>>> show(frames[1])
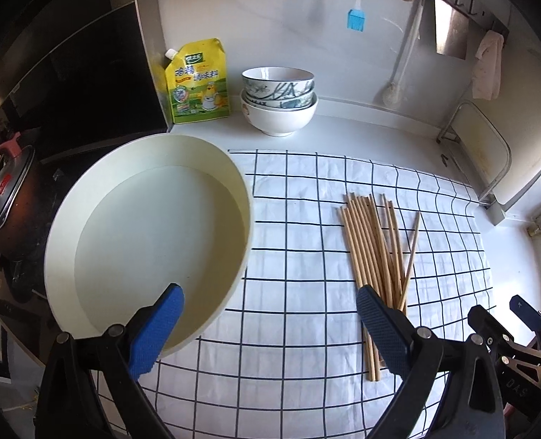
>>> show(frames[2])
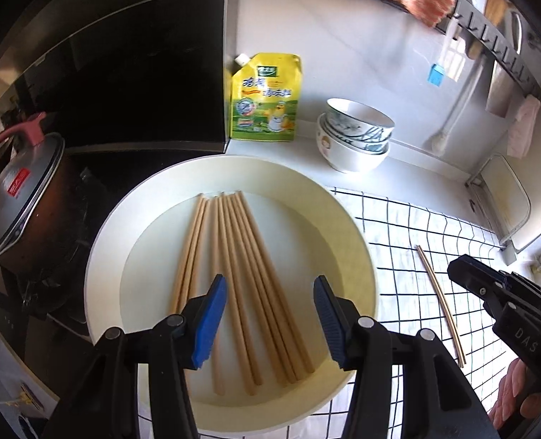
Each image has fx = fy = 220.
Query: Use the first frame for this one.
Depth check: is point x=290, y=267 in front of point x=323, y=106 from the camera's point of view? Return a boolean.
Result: true
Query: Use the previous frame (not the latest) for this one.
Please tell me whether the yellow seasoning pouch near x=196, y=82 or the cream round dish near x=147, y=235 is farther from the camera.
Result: the yellow seasoning pouch
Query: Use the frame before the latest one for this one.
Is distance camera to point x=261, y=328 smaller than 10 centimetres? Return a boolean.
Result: false
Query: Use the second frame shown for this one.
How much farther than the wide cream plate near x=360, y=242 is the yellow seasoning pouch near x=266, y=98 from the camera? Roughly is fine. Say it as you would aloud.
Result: fifteen centimetres
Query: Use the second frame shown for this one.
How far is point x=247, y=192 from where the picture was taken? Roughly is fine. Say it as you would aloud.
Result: twenty-nine centimetres
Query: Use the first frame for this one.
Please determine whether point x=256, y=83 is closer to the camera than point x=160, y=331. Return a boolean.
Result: false
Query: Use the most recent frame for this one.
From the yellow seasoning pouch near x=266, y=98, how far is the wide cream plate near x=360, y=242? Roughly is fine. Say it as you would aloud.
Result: thirty centimetres
